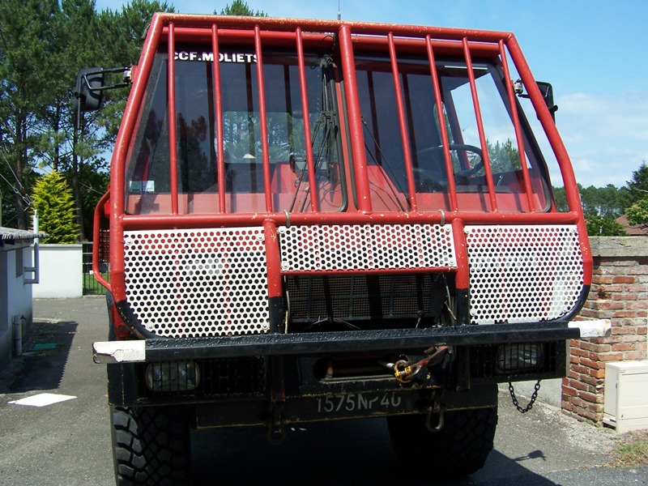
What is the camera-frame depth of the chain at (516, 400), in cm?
353.4
